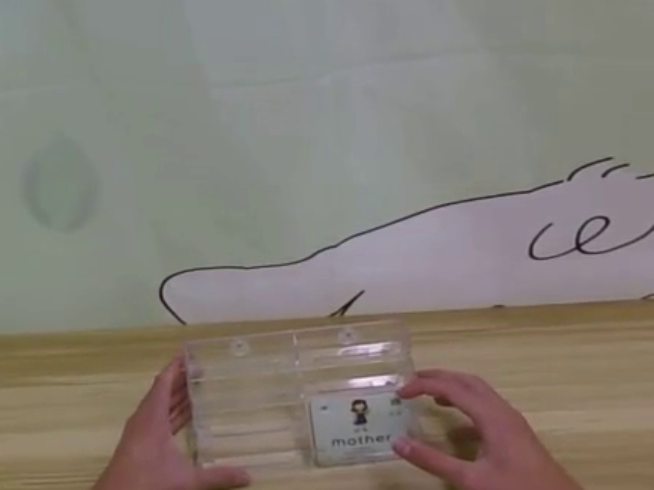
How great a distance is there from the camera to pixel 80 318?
2.405 feet

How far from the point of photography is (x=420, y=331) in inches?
31.09

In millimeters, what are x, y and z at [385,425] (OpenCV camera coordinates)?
(49, 175, 660)

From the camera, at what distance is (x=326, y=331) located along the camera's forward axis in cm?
66.8

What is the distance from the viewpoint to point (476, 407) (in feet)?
1.953

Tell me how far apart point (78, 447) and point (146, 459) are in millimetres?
97

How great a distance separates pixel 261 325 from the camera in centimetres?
77.8

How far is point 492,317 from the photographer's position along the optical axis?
31.36 inches

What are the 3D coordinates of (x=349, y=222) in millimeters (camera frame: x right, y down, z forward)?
(18, -22, 665)

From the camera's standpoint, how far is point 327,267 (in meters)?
0.719

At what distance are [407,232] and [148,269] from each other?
0.797 feet

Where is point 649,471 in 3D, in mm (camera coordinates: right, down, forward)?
(264, 211, 677)

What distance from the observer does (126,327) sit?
2.464 ft

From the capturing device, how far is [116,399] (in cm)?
68.7
